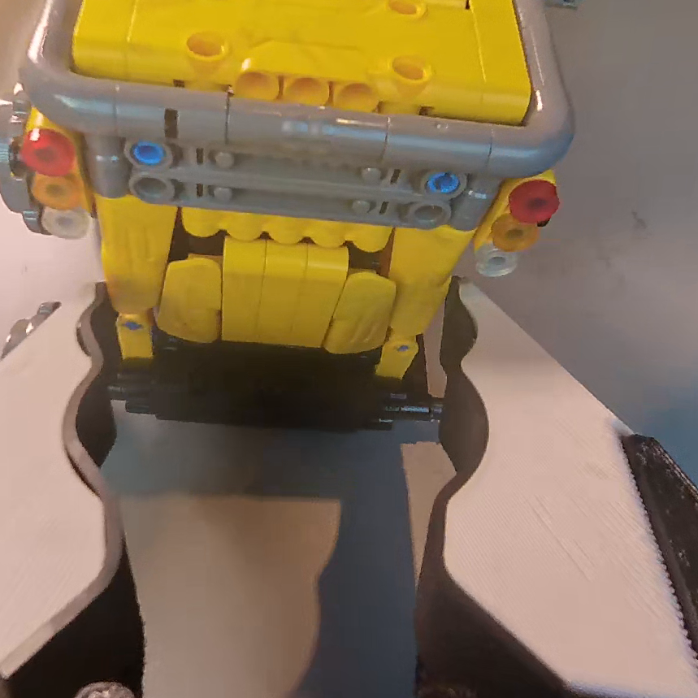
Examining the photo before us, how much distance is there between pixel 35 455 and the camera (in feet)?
0.28

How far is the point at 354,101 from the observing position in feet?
0.33

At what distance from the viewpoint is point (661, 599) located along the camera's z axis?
7.3 cm

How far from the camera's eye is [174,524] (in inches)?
6.66

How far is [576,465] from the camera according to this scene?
0.295 ft

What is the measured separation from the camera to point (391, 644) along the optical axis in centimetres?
16.1

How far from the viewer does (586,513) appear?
82 mm

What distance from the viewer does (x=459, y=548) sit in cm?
7.7

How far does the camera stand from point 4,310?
195mm
